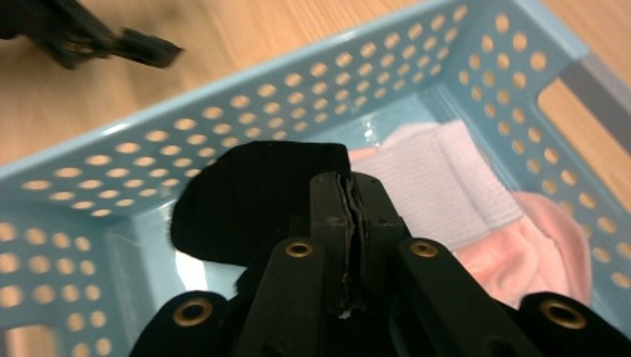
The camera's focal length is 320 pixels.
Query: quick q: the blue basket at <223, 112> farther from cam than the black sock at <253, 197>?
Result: no
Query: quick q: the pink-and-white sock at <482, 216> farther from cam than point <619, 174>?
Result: no
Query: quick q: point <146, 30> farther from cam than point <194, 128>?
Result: yes
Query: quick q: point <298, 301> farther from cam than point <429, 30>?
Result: no
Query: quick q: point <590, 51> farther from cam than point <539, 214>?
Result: no
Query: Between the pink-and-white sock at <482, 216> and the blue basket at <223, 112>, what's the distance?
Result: about 0.153 m
